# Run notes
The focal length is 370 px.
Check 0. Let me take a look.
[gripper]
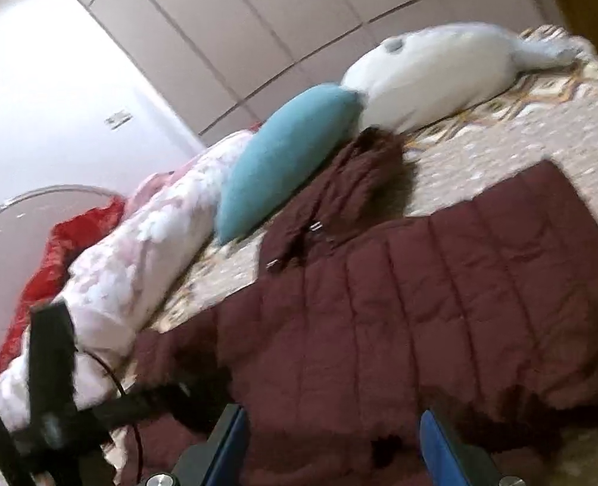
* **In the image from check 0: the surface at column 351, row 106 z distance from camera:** 69.2 centimetres
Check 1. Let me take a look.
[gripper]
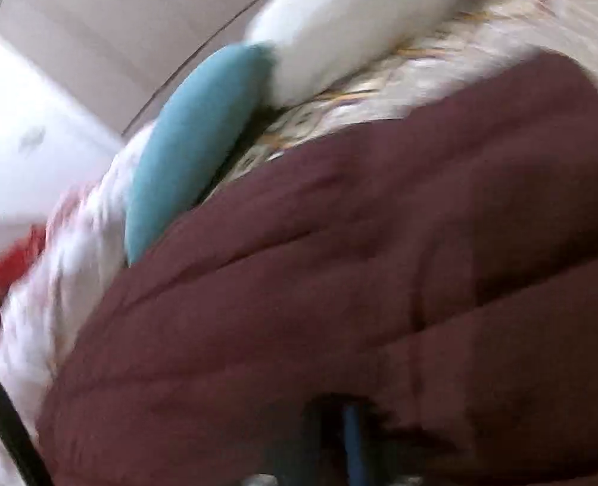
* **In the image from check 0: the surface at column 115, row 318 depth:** 75.4 centimetres
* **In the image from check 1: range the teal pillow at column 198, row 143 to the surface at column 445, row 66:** 38.9 centimetres
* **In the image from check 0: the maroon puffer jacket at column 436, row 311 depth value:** 20.3 centimetres
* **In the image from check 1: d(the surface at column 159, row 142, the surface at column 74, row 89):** 184.9 centimetres
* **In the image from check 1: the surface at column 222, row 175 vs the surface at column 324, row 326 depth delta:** 52.9 centimetres
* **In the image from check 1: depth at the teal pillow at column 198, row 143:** 57.0 centimetres
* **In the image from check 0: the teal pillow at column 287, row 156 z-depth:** 74.2 centimetres
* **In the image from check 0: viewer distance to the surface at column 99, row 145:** 176.5 centimetres
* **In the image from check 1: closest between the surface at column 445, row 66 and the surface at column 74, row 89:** the surface at column 445, row 66
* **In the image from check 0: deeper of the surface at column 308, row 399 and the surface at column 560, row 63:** the surface at column 560, row 63
